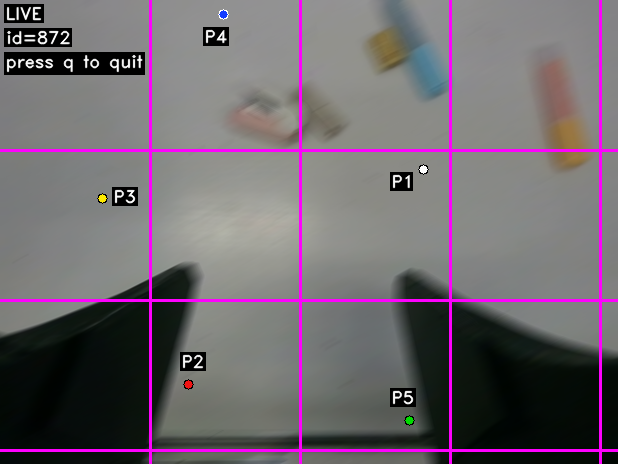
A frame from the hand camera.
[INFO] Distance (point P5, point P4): 42.6 cm
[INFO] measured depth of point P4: 36.6 cm
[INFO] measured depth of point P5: 35.0 cm
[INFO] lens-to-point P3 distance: 35.6 cm
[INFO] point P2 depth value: 34.9 cm
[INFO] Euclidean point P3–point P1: 30.5 cm
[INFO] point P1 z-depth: 36.0 cm
